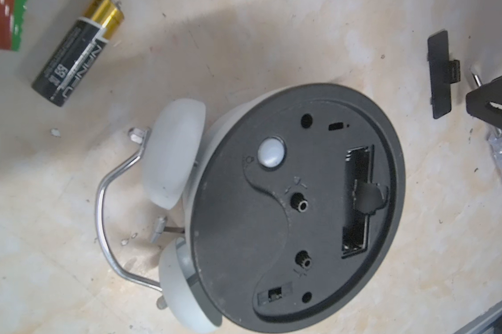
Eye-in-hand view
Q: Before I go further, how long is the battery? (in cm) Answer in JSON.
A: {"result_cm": 4.8}
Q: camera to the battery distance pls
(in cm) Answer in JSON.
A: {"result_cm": 12.6}
